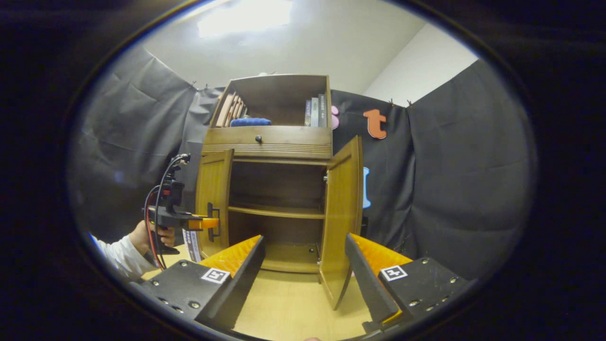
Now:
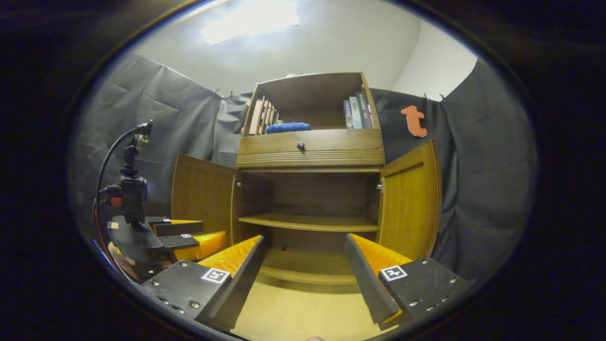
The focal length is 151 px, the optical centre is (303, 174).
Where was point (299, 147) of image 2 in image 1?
[257, 139]
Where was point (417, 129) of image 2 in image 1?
[376, 131]
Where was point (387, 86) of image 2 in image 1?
[360, 90]
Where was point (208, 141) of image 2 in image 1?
[178, 131]
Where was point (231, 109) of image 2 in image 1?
[204, 101]
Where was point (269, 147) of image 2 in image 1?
[231, 139]
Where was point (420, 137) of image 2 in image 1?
[379, 139]
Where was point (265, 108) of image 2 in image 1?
[234, 102]
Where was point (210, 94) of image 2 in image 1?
[187, 86]
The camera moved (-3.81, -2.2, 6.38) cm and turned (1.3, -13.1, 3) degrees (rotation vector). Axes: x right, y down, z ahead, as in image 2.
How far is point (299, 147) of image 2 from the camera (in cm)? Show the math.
Same point in image 1: (257, 139)
Lens distortion: too large to triangulate
Estimated depth ≈ 46.4 cm
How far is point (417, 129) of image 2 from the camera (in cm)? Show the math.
Same point in image 1: (376, 131)
Lens distortion: too large to triangulate
Estimated depth ≈ 71.2 cm
